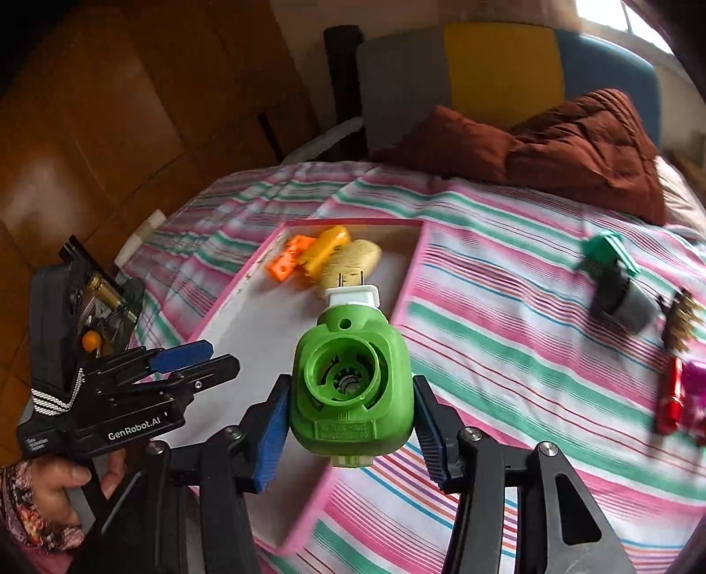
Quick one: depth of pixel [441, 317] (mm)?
About 216 millimeters from the camera.
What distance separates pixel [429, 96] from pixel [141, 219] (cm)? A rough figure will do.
Approximately 112 centimeters.
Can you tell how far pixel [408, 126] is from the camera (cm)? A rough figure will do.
About 82 centimeters from the camera.
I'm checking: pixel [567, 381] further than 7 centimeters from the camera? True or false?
True.
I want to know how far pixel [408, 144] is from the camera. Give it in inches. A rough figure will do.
Around 14 inches.
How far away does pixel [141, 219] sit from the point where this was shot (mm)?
I'd estimate 746 millimeters.
